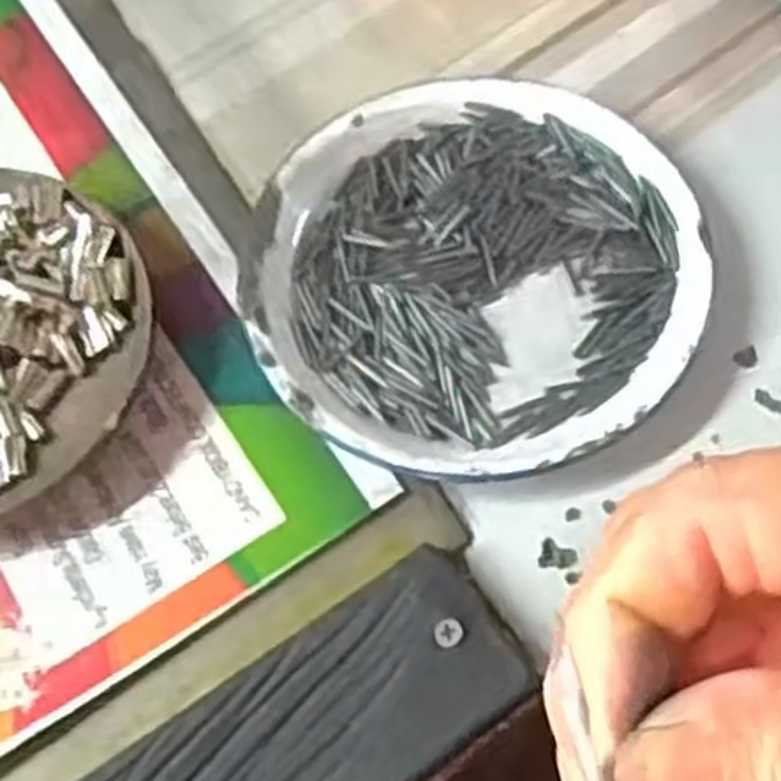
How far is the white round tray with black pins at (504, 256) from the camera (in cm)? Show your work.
Opposite edges: (239, 279), (715, 279)
Physical size ~ 14.3 cm
Size in pixels = 715 - 239 = 476 px
Focal length ~ 1140 px
Depth = focal length * physical size / size in pixels = 1140 * 14.3 / 476 = 34.2 cm
